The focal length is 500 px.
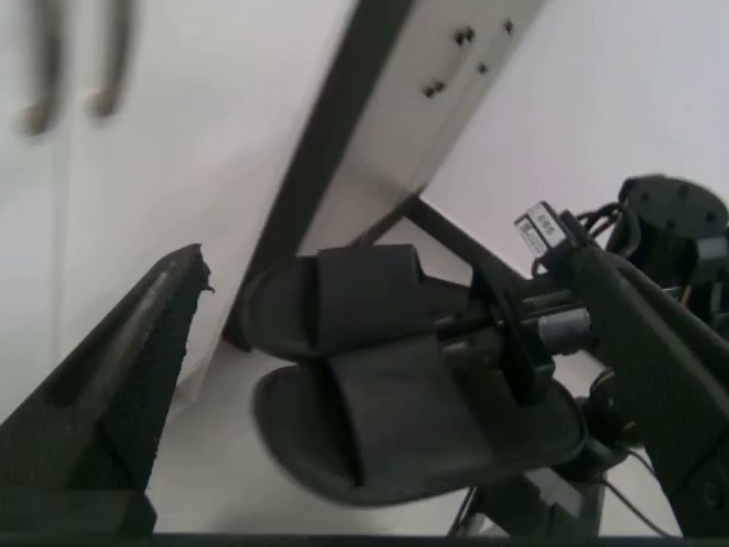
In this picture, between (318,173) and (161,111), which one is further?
(318,173)

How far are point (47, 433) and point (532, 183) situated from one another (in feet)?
4.712

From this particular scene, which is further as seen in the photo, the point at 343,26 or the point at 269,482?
the point at 269,482

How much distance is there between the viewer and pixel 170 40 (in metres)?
0.329

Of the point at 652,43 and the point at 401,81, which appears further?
the point at 652,43

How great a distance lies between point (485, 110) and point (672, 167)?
1.585 feet

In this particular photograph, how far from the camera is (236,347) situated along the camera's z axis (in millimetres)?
1055

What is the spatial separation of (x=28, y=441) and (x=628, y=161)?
4.664 ft

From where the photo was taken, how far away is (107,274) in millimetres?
388

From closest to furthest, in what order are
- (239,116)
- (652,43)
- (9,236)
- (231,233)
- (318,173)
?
(9,236)
(239,116)
(231,233)
(318,173)
(652,43)

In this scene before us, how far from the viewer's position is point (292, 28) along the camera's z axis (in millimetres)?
441

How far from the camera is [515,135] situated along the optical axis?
1.344m

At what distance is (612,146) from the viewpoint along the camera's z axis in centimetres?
126.0

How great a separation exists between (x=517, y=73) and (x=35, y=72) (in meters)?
1.232

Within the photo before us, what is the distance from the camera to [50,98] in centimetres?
26.7

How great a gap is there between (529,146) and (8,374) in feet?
4.221

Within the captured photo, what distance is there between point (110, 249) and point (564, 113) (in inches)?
47.39

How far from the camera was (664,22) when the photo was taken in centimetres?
110.5

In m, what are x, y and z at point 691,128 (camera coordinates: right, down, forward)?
(0.769, -0.341, 1.172)

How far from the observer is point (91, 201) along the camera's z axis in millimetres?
334

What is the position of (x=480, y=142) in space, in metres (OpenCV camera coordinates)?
(0.323, -0.367, 1.391)

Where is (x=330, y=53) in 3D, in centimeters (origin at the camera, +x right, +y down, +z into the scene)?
(-3.5, -22.0, 49.6)

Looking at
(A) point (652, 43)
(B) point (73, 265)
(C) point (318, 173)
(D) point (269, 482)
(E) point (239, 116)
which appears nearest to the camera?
(B) point (73, 265)
